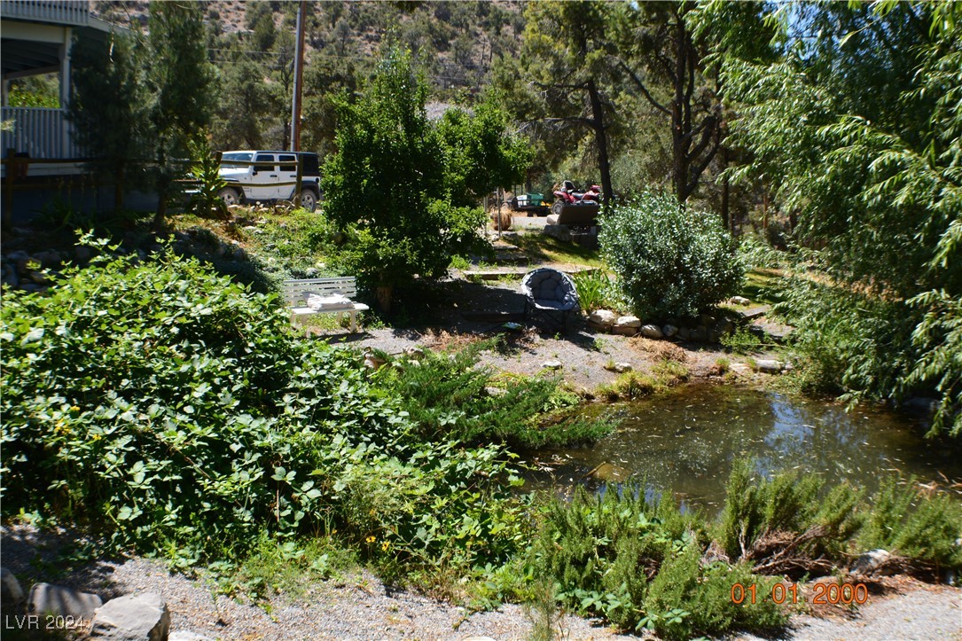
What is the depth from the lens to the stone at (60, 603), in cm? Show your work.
Edges: (27, 598), (102, 604)
Actual size across the view ≈ 36.1 cm
Size in pixels = √((102 - 27)² + (604 - 598)²) = 75 px
Focal length ≈ 740 px
Distance from the camera = focal length × actual size / size in pixels = 740 × 36.1 / 75 = 356.2 cm
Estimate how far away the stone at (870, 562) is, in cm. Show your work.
Edges: (852, 575), (882, 549)
Actual size across the view ≈ 29.4 cm
Size in pixels = √((882 - 852)² + (575 - 549)²) = 40 px
Distance from the camera = focal length × actual size / size in pixels = 740 × 29.4 / 40 = 543.9 cm
